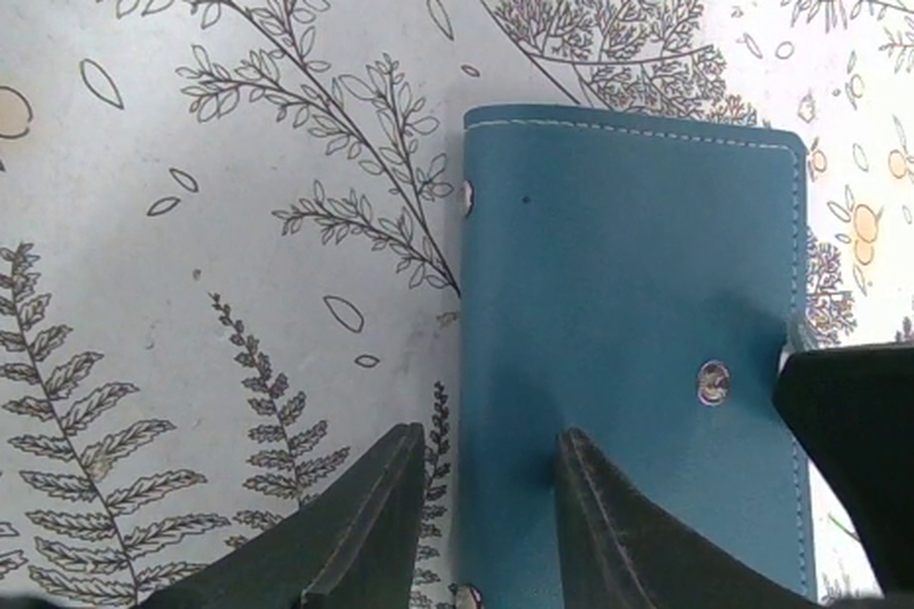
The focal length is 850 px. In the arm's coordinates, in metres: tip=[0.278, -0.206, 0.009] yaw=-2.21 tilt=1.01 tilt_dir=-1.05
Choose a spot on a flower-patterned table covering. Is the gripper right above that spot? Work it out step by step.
Flower-patterned table covering: pixel (71, 89)
Where the gripper would land: (489, 445)
Gap right in the image ≈ -0.066 m
Gap up in the image ≈ 0.055 m
Image right, in the arm's axes = (cos(yaw), sin(yaw)) = (cos(-2.21), sin(-2.21)) = (-0.597, -0.803)
Image up, in the arm's axes = (-sin(yaw), cos(yaw)) = (0.803, -0.597)
Move = gap right × image right + gap up × image up = -0.066 × (-0.597, -0.803) + 0.055 × (0.803, -0.597) = (0.084, 0.020) m
Target = tip + move = (0.278, -0.206) + (0.084, 0.020) = (0.362, -0.186) m
Length of the move = √(0.084² + 0.020²) = 0.086 m
Lined up (within 0.02 m)? 0.086 ≥ 0.02, so no
